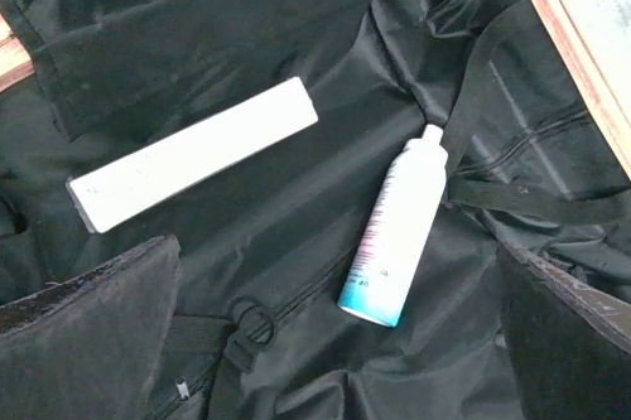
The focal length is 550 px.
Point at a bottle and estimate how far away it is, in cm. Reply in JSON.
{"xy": [412, 189], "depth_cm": 40.5}
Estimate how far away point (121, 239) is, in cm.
33.8
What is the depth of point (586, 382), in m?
0.09
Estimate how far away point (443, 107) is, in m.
0.43
